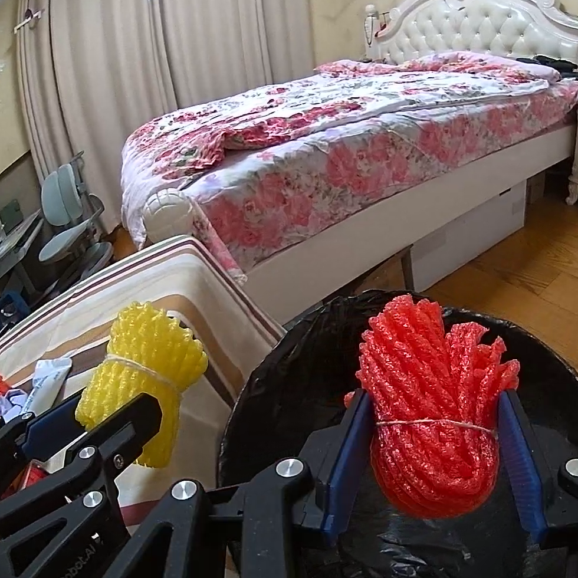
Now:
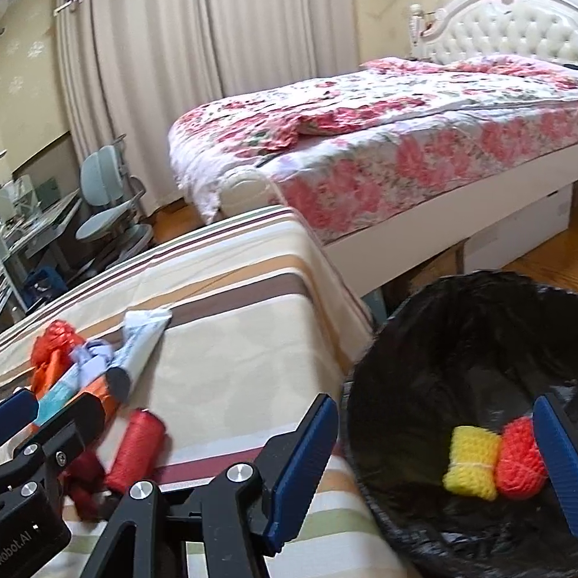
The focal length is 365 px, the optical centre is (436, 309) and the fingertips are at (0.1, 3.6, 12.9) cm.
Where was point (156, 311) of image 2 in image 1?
[60, 360]
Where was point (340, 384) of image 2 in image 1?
[220, 429]
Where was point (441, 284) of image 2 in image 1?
[326, 313]
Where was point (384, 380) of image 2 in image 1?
[272, 418]
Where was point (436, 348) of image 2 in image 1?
[332, 376]
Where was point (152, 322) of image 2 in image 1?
[54, 372]
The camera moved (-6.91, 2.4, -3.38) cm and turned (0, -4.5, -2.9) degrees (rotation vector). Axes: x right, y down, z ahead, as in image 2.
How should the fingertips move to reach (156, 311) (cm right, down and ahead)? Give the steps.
Same point in image 1: (60, 360)
Lens distortion: too large to triangulate
Depth ≈ 23.3 cm
Right of the camera ≈ -23.0 cm
Down from the camera ≈ 0.2 cm
From the fingertips = (right, down, depth) - fingertips = (-23.0, 0.2, 23.3) - (0.1, 3.6, 12.9) = (-23.1, -3.4, 10.4) cm
Between the fingers? no
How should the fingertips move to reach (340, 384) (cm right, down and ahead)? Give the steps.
Same point in image 1: (220, 429)
Lens distortion: too large to triangulate
Depth ≈ 27.1 cm
Right of the camera ≈ -7.5 cm
Down from the camera ≈ 5.8 cm
From the fingertips = (right, down, depth) - fingertips = (-7.5, 5.8, 27.1) - (0.1, 3.6, 12.9) = (-7.6, 2.2, 14.2) cm
Between the fingers? no
